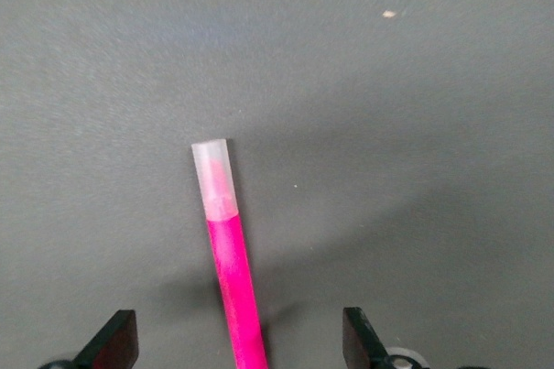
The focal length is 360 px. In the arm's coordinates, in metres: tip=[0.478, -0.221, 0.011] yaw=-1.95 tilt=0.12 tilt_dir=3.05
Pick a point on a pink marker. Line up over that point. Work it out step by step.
Pink marker: pixel (228, 276)
Going straight down, the gripper lands at: (242, 319)
Gap right in the image ≈ -0.005 m
Gap up in the image ≈ 0.024 m
Image right, in the arm's axes = (cos(yaw), sin(yaw)) = (cos(-1.95), sin(-1.95)) = (-0.370, -0.929)
Image up, in the arm's axes = (-sin(yaw), cos(yaw)) = (0.929, -0.370)
Move = gap right × image right + gap up × image up = -0.005 × (-0.370, -0.929) + 0.024 × (0.929, -0.370) = (0.024, -0.004) m
New position = tip + move = (0.478, -0.221) + (0.024, -0.004) = (0.502, -0.225) m
Length of the move = √(0.024² + (-0.004)²) = 0.024 m
Lined up before moving (within 0.02 m)? 0.024 ≥ 0.02, so no
